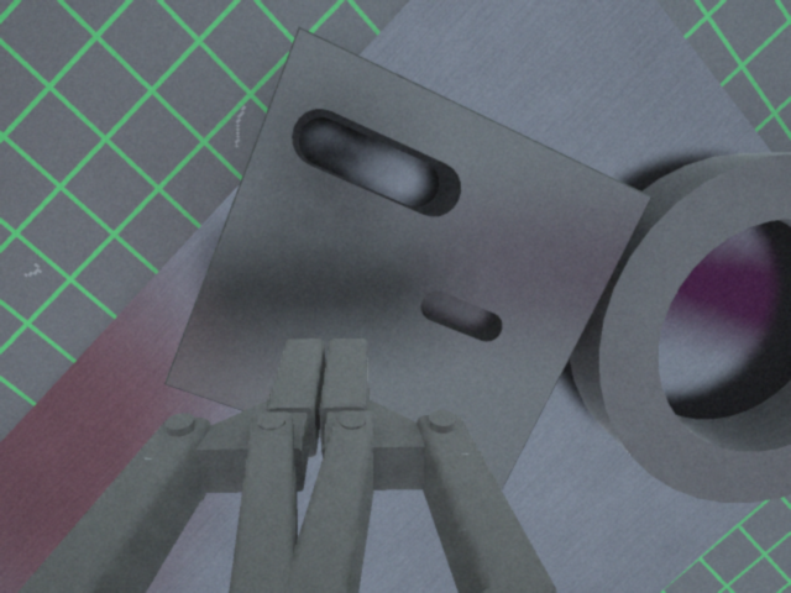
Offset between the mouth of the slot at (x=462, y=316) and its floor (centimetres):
0.8
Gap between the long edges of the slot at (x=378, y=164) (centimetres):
1.4
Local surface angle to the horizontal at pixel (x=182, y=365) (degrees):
0
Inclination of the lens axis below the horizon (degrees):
75
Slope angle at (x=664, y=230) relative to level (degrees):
0
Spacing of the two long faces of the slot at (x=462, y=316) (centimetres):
0.9
